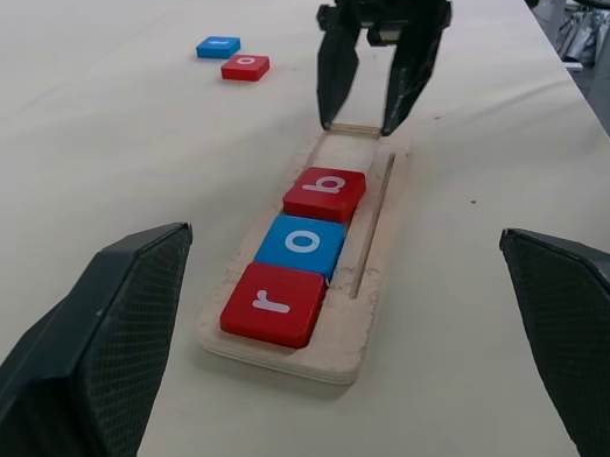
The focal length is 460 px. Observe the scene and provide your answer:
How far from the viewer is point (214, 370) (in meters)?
0.15

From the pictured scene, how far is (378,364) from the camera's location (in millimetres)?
154

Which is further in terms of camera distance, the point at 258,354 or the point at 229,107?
the point at 229,107

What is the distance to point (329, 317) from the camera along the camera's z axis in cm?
15.6

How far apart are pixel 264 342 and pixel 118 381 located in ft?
0.28

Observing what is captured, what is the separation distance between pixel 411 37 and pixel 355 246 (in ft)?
0.36

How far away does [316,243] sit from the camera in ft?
0.59

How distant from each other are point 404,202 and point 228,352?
117mm

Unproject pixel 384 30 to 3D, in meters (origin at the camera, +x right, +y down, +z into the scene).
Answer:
(0.043, -0.107, 0.244)

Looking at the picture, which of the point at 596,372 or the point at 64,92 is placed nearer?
the point at 596,372

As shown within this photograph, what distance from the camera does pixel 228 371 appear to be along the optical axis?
0.507ft

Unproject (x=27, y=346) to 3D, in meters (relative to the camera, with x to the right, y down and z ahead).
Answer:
(-0.036, 0.015, 0.060)

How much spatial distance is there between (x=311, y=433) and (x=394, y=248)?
0.291ft

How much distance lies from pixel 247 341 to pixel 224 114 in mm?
194

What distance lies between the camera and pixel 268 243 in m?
0.18

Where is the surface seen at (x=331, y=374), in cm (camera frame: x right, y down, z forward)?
(0.8, 4.4, 14.0)

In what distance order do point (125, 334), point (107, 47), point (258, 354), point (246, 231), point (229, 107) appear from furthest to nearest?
point (107, 47)
point (229, 107)
point (246, 231)
point (258, 354)
point (125, 334)

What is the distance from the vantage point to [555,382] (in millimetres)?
80

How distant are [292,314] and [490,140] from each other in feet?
0.56

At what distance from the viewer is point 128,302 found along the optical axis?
0.226 feet

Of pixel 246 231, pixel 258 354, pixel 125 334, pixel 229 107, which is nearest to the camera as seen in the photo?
pixel 125 334

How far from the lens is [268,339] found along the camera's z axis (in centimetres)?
14.7
